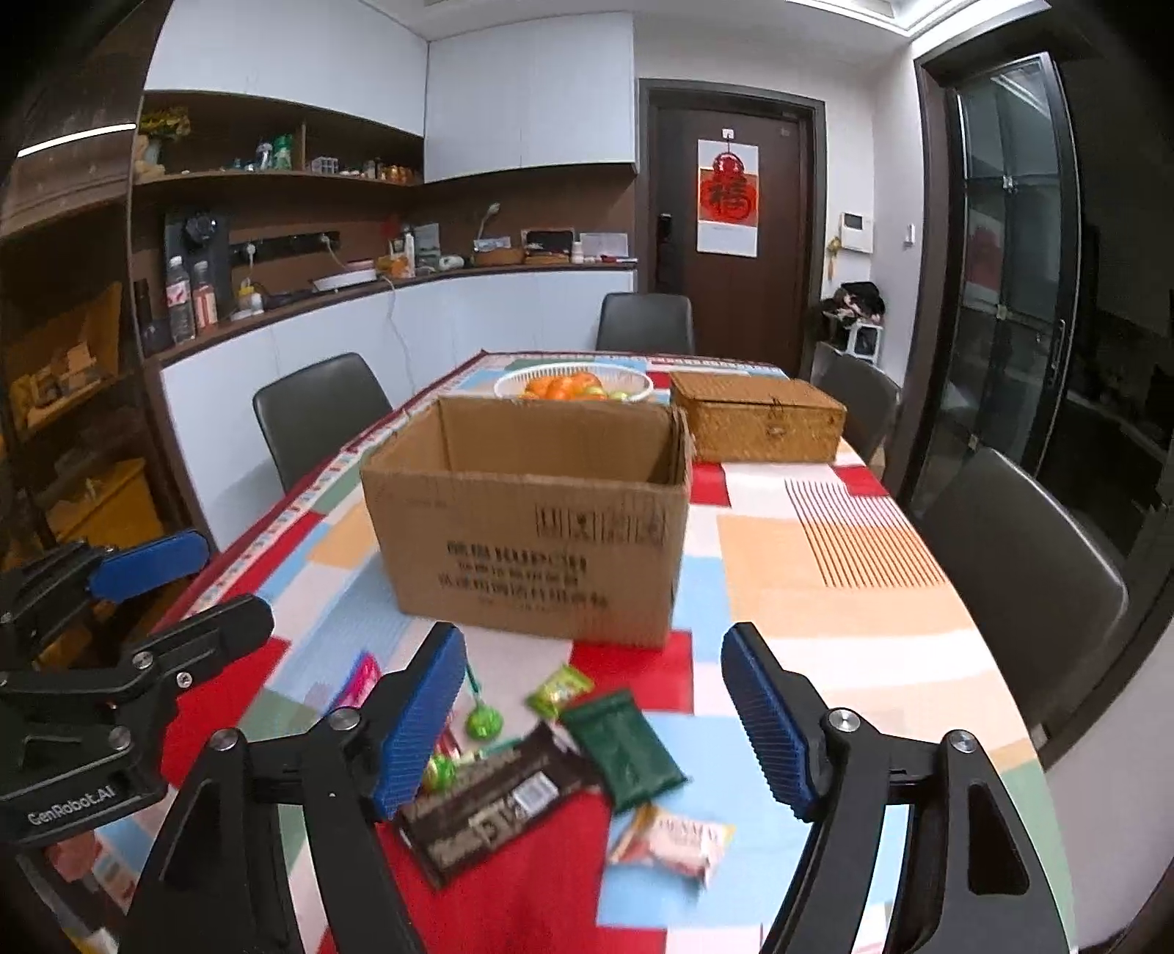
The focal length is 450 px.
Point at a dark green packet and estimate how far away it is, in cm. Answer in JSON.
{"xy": [624, 742], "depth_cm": 26.5}
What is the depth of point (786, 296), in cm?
217.7
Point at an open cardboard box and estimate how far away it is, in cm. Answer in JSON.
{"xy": [529, 514], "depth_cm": 28.6}
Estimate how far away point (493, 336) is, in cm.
206.5
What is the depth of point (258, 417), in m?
0.749
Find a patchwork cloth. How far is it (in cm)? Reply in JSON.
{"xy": [822, 588], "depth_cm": 39.9}
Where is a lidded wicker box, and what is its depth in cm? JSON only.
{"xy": [756, 426], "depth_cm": 60.4}
